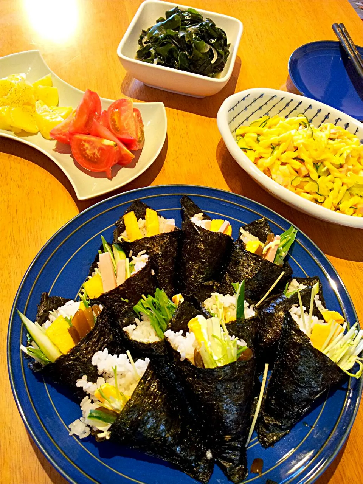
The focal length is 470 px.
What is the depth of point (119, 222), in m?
0.41
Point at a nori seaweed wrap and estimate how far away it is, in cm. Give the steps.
Location: (293, 383)
Edge pixels: (269, 446), (309, 340)
Span in pixels = √((309 − 269)² + (446 − 340)²) = 113 px
True span ≈ 8.3 cm
Depth = focal length × true span ÷ span in pixels = 470 × 8.3 ÷ 113 = 34.5 cm
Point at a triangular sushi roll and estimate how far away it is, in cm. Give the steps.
Location: (69, 340)
Edge pixels: (28, 354), (112, 323)
Span in pixels = √((112 − 28)² + (354 − 323)²) = 90 px
True span ≈ 6.6 cm
Depth = focal length × true span ÷ span in pixels = 470 × 6.6 ÷ 90 = 34.5 cm
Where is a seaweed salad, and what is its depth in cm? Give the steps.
Location: (185, 43)
Edge pixels: (140, 36), (229, 50)
Span in pixels = √((229 − 140)² + (50 − 36)²) = 90 px
True span ≈ 9.9 cm
Depth = focal length × true span ÷ span in pixels = 470 × 9.9 ÷ 90 = 51.7 cm
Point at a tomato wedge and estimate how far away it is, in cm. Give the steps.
Location: (95, 153)
Edge pixels: (70, 141), (116, 163)
Span in pixels = √((116 − 70)² + (163 − 141)²) = 51 px
True span ≈ 4.9 cm
Depth = focal length × true span ÷ span in pixels = 470 × 4.9 ÷ 51 = 45.2 cm
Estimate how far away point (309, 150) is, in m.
0.45
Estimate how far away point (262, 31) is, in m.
0.63
